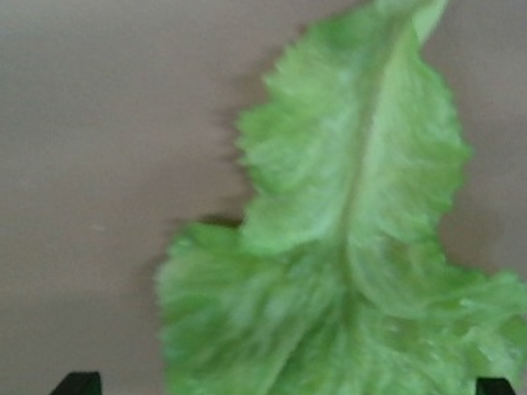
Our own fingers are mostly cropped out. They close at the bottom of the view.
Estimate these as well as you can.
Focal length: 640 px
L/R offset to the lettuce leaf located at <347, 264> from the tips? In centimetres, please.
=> Right by 1.5 centimetres.
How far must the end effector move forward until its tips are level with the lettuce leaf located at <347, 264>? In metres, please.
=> 0.025 metres.
